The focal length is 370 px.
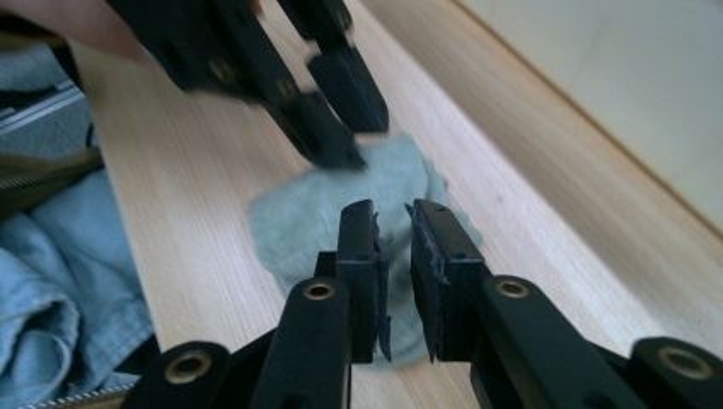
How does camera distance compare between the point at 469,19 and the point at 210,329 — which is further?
the point at 469,19

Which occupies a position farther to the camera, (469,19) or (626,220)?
(469,19)

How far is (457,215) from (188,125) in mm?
157

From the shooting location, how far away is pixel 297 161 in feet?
0.626

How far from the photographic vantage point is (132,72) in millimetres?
235

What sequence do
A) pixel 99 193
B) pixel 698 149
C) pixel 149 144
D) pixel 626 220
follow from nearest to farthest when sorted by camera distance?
pixel 698 149
pixel 626 220
pixel 149 144
pixel 99 193

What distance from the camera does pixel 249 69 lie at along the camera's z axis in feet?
0.363

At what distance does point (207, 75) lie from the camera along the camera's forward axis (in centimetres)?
10.8

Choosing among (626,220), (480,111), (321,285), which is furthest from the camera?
(480,111)

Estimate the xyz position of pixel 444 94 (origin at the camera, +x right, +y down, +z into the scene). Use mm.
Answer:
(44, -58, 195)

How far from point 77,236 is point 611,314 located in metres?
0.324

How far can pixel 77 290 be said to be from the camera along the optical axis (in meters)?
0.230

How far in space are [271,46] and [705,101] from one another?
0.143 metres

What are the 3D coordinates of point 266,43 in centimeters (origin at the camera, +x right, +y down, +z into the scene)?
(-2.8, -4.9, 11.1)

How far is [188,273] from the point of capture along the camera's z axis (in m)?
0.174

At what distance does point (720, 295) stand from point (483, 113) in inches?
4.74

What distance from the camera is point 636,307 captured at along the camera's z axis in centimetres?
14.4

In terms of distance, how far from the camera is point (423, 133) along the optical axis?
0.614ft

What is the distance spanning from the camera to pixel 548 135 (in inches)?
7.00

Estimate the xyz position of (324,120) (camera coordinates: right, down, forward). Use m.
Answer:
(-0.013, -0.031, 0.135)

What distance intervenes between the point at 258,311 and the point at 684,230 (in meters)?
0.183

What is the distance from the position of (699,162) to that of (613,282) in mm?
54

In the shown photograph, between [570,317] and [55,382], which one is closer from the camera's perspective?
[570,317]
